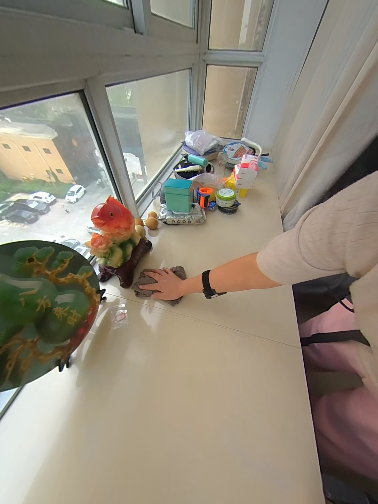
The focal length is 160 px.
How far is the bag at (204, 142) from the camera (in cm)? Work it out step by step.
Opposite edges: (185, 132), (215, 147)
True size ≈ 24.6 cm
Size in the image = √((215 - 185)² + (147 - 132)²) = 34 px
Depth = focal length · true size / size in the image = 160 · 24.6 / 34 = 115.8 cm
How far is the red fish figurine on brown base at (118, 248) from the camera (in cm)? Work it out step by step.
Opposite edges: (119, 201), (120, 285)
True size ≈ 27.9 cm
Size in the image = √((120 - 119)² + (285 - 201)²) = 84 px
Depth = focal length · true size / size in the image = 160 · 27.9 / 84 = 53.1 cm
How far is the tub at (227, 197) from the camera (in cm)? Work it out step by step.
Opposite edges: (215, 197), (235, 197)
True size ≈ 10.1 cm
Size in the image = 235 - 215 = 20 px
Depth = focal length · true size / size in the image = 160 · 10.1 / 20 = 80.8 cm
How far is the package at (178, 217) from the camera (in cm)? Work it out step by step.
Opposite edges: (158, 216), (206, 216)
True size ≈ 23.3 cm
Size in the image = 206 - 158 = 48 px
Depth = focal length · true size / size in the image = 160 · 23.3 / 48 = 77.7 cm
